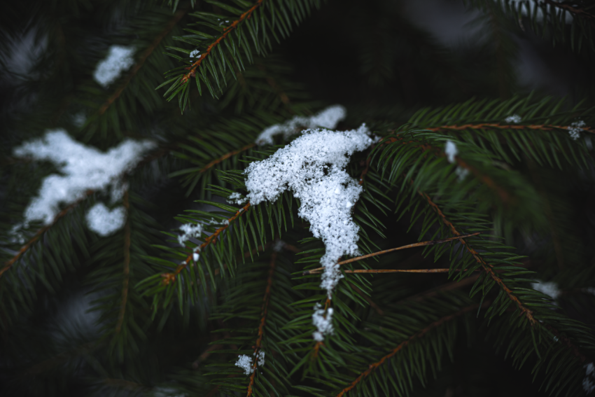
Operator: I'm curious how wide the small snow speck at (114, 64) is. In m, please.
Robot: 0.012 m
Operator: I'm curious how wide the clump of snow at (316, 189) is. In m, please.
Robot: 0.059 m
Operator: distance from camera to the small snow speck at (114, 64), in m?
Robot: 0.211 m
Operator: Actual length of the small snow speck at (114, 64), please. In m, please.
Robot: 0.028 m
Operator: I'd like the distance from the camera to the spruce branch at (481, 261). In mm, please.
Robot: 152 mm
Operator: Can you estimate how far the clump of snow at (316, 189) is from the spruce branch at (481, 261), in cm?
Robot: 7.6 cm
